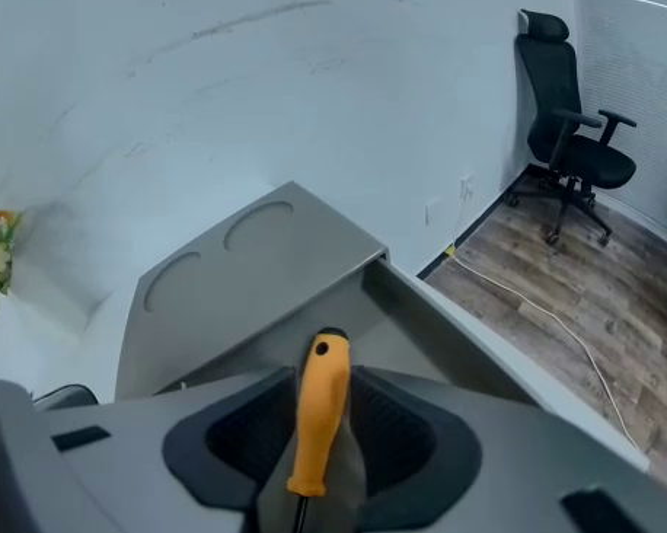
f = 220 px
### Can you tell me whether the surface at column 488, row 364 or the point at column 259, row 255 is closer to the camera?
the surface at column 488, row 364

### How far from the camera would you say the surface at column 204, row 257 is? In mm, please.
196 mm

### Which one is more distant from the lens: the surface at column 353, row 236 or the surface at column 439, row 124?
the surface at column 439, row 124

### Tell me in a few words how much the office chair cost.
Can't tell from the photo.

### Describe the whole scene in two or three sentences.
A gripper with dark pads holds a screwdriver with an orange and black handle above a grey, open drawer-like compartment. Behind it is a pale wall with grey streaks, and part of a flower arrangement shows at the left edge. At the upper right, a black office chair stands on a wood-look floor, with a pale cable running across it.

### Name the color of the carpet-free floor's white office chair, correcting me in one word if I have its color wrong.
Black

